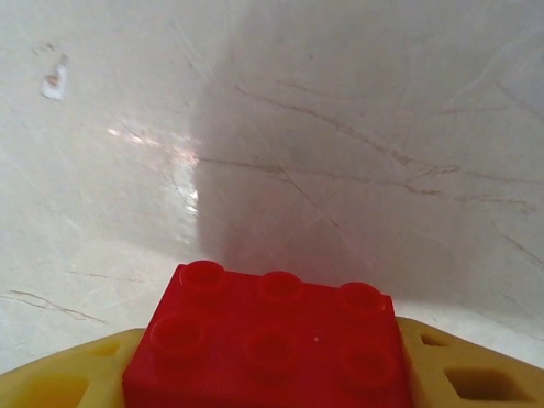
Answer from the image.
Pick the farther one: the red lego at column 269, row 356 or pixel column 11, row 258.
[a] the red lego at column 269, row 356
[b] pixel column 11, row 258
b
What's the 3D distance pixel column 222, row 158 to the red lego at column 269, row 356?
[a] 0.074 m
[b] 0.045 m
b
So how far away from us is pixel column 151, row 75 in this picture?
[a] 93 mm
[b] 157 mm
a
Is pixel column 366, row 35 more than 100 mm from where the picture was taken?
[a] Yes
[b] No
b
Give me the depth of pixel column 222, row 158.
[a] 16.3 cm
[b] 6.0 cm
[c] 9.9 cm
c
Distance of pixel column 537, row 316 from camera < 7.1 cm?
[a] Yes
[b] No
b
